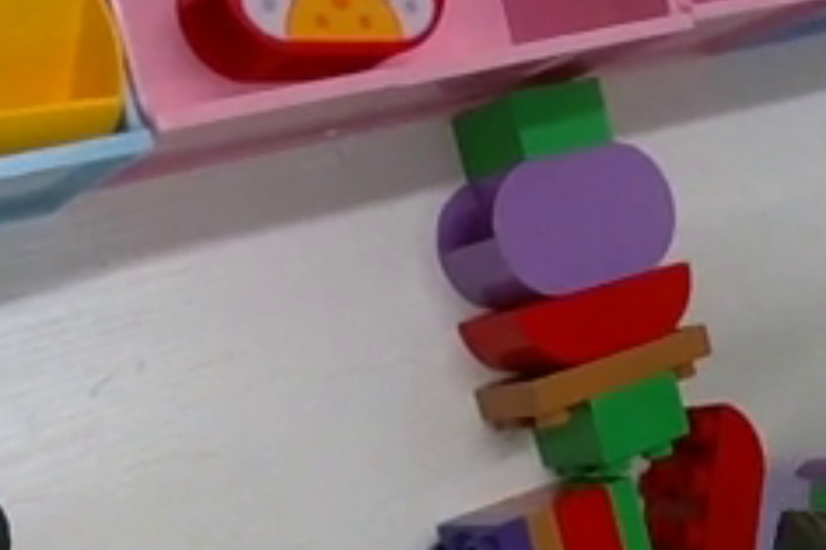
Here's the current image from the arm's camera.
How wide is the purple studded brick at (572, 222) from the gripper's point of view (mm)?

38

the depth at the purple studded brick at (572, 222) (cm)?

38.3

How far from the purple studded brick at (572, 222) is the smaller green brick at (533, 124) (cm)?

2.9

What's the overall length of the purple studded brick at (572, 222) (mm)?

71

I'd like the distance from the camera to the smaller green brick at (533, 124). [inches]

14.9

